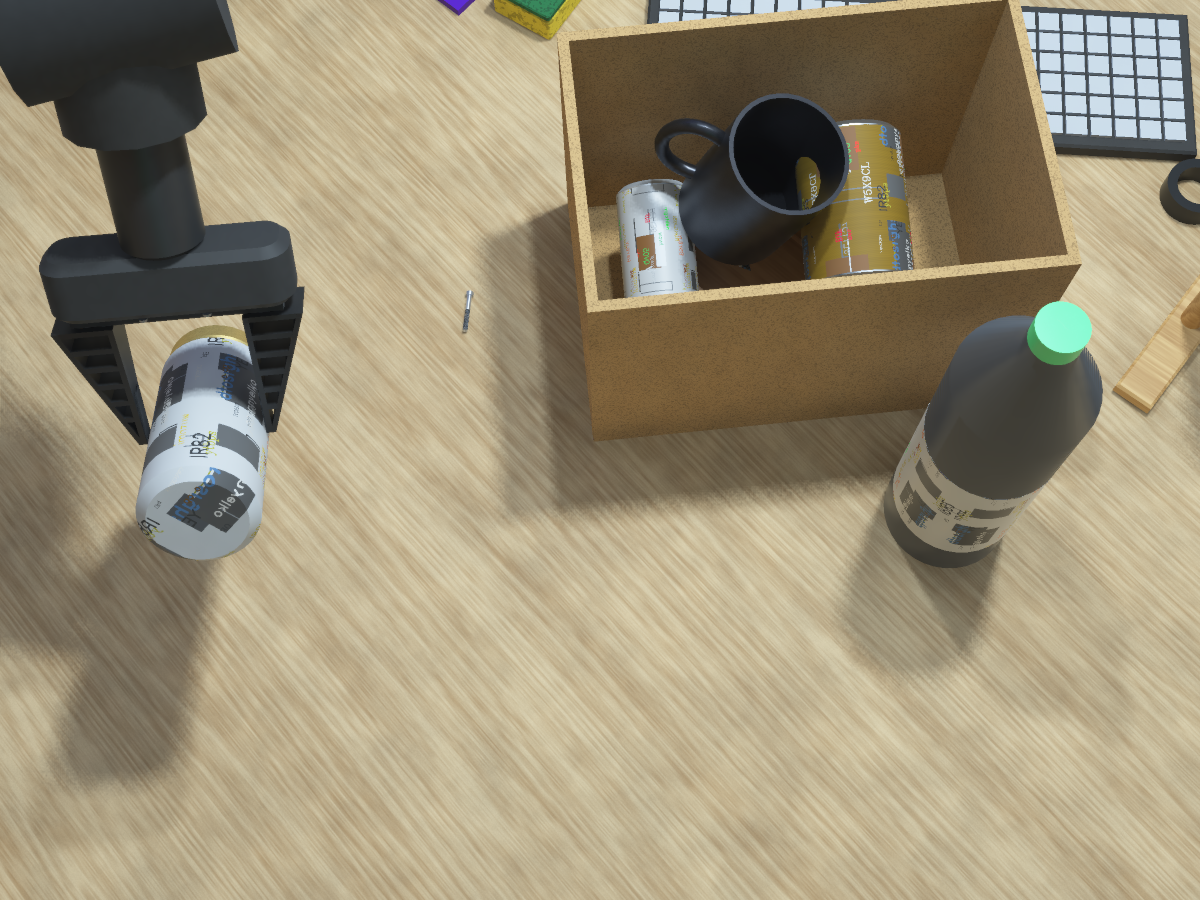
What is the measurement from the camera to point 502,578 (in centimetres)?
108.0

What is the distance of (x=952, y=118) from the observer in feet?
3.649

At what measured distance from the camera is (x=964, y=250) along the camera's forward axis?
1.143 metres

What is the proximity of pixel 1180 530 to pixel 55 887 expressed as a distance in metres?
0.815

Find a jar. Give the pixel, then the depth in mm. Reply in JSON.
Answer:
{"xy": [205, 449], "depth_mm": 824}

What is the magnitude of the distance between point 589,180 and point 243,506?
1.429ft

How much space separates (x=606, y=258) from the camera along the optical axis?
3.819 ft

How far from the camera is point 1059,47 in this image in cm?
120.9

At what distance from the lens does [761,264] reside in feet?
3.632

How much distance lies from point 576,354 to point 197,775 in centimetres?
40.4

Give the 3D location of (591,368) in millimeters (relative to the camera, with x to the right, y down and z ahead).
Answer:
(-6, -53, 988)

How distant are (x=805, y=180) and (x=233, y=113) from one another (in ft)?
1.569

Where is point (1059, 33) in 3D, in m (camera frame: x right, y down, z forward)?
(0.368, -0.334, 1.217)

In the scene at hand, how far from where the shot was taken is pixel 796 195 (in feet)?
3.485

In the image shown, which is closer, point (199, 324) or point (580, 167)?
point (580, 167)

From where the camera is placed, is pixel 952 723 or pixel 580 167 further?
pixel 952 723

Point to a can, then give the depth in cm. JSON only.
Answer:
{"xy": [860, 208], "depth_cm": 100.9}

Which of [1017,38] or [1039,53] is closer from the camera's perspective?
[1017,38]

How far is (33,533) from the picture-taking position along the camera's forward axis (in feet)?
3.596
